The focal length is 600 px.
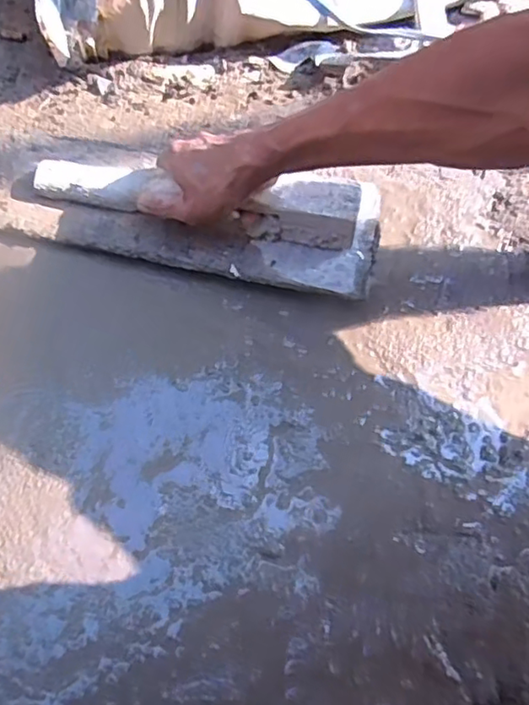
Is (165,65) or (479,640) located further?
(165,65)

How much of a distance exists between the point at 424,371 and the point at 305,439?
128 millimetres

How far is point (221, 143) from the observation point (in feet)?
1.64

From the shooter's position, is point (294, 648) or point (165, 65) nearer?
point (294, 648)

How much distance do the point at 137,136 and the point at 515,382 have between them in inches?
18.20

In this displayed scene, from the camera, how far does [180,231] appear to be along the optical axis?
22.72 inches

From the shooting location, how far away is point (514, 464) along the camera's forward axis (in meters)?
0.54

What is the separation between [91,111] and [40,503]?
43.4 cm

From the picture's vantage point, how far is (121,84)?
679 mm

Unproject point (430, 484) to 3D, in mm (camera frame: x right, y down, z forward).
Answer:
(138, 110, 533)

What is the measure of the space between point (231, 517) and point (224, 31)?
0.55 m

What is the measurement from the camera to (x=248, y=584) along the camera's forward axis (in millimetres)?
493

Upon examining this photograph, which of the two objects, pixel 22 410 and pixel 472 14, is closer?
pixel 22 410

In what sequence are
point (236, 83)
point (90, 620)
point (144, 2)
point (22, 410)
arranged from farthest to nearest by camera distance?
point (236, 83)
point (144, 2)
point (22, 410)
point (90, 620)

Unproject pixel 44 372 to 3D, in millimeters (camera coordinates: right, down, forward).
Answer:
(-204, 18, 537)

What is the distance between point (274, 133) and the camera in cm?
44.3

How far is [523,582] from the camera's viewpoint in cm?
51.5

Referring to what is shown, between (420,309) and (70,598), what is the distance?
0.40 m

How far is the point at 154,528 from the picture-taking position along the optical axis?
496 mm

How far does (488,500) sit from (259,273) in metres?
0.28

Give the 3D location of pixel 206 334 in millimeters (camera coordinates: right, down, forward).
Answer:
(-57, -18, 562)

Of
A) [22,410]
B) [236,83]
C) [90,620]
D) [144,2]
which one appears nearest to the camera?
[90,620]

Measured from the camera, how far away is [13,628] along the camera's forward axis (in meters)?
0.46
